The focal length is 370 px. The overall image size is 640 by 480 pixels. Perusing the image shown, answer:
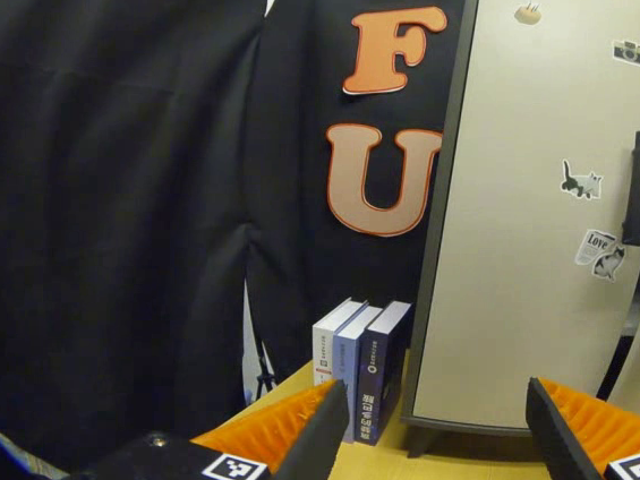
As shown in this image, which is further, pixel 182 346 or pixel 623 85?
pixel 182 346

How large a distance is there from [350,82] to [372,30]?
0.213m

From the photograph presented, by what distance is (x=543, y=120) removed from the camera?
353mm

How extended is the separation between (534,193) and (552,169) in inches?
1.62

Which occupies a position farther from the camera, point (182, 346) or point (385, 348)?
point (182, 346)

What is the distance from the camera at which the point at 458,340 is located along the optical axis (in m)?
0.443

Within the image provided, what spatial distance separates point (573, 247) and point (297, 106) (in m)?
0.991

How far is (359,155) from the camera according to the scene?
1.028 metres

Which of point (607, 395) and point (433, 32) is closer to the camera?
point (607, 395)

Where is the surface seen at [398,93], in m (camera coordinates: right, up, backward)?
(0.206, 0.483, -0.956)

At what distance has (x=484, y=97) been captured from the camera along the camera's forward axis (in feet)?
1.243

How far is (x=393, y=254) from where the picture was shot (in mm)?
1040

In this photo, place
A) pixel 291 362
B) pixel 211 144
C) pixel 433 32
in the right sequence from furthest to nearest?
pixel 291 362 > pixel 211 144 > pixel 433 32

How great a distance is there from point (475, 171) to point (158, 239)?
2.819 ft

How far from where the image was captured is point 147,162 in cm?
86.0

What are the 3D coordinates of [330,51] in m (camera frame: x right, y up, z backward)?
(-0.009, 0.677, -1.029)

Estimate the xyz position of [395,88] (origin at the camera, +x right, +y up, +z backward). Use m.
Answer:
(0.199, 0.500, -0.957)

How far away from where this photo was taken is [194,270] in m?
1.108

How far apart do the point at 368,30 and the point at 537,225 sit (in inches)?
37.46

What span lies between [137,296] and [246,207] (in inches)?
19.74

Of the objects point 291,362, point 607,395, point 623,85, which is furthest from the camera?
point 291,362

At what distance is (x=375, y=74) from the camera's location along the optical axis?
0.976 meters

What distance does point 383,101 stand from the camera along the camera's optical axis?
97.9 centimetres
